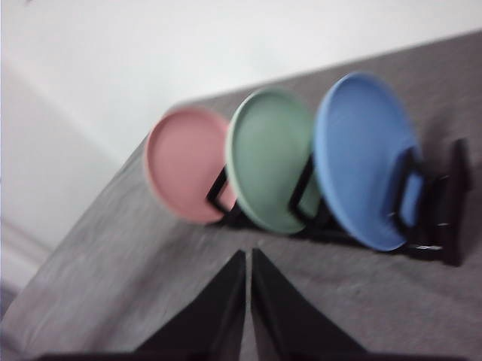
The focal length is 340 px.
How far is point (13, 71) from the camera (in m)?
1.362
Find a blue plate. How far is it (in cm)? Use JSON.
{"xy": [364, 131], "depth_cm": 40.8}
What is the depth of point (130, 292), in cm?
60.8
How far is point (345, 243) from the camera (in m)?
0.444
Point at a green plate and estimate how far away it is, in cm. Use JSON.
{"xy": [269, 133], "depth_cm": 46.2}
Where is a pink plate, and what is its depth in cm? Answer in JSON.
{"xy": [184, 146], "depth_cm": 58.4}
